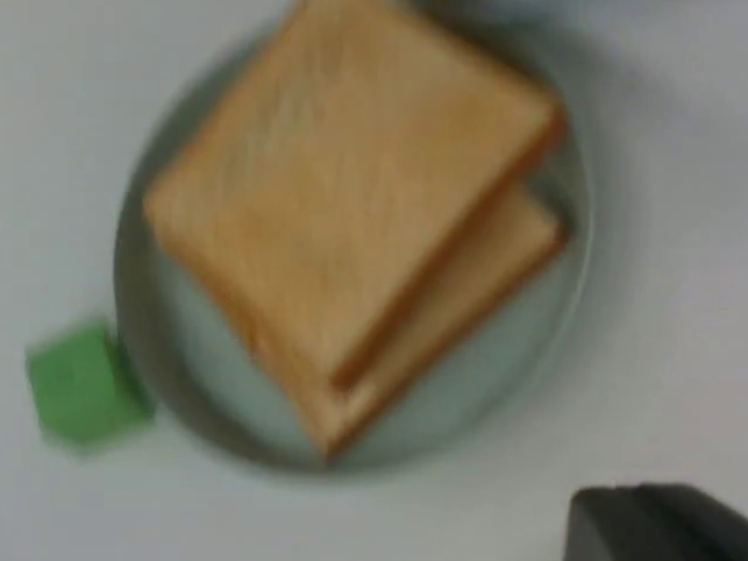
1. How wide do my fingers need to spread to hold the green cube at (91,403)? (in mm) No need to be exact. Format: JSON
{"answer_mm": 39}
